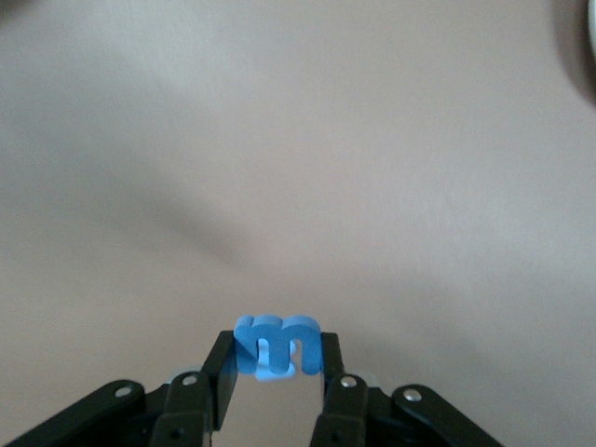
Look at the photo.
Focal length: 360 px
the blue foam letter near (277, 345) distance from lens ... 14.5 cm
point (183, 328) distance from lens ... 28.6 cm
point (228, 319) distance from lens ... 28.6 cm
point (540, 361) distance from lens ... 30.0 cm
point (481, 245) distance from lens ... 28.2 cm
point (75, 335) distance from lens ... 28.5 cm
